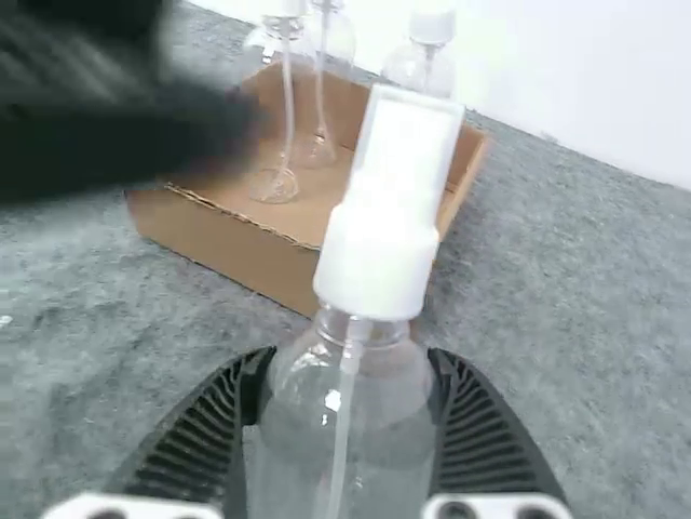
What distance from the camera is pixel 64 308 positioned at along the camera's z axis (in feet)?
0.819

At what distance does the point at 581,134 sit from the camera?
48.7cm

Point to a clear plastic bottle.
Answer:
[342, 443]

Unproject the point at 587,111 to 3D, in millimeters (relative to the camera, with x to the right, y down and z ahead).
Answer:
(225, -143, 473)

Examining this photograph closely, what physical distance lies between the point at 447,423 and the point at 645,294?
12.11 inches

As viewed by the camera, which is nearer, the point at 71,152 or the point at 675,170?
the point at 71,152

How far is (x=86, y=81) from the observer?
9.4 cm

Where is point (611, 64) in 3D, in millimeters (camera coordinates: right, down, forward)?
(231, -176, 440)

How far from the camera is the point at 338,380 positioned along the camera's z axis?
0.104 metres

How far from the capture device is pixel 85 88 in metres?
0.093

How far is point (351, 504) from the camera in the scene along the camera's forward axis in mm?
105

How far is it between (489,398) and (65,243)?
0.871ft

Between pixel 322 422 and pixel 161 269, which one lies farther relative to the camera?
pixel 161 269

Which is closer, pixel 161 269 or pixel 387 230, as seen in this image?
pixel 387 230

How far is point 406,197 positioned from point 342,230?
0.57 inches

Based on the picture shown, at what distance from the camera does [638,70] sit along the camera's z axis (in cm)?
43.4

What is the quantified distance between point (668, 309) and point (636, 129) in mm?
209

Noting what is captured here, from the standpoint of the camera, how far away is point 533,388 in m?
0.275
